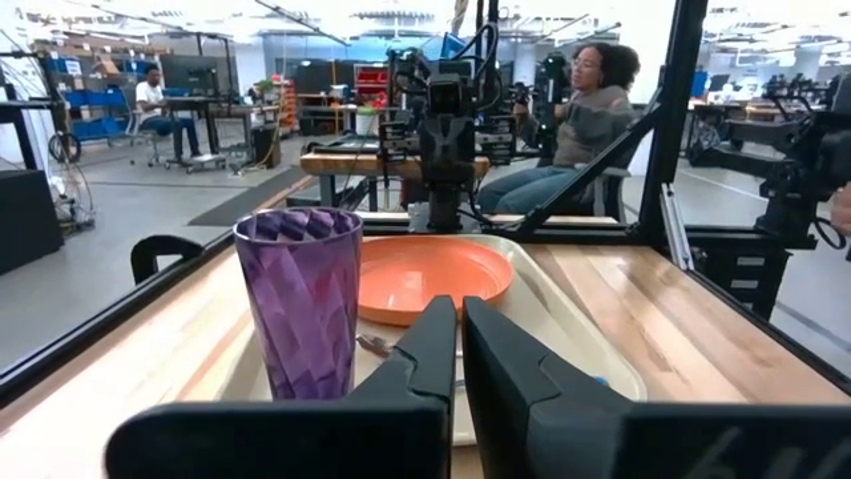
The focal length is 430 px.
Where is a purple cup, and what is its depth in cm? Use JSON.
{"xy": [302, 265], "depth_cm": 27.5}
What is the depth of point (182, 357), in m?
0.423
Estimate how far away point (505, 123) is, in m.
0.599
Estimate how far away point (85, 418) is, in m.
0.340
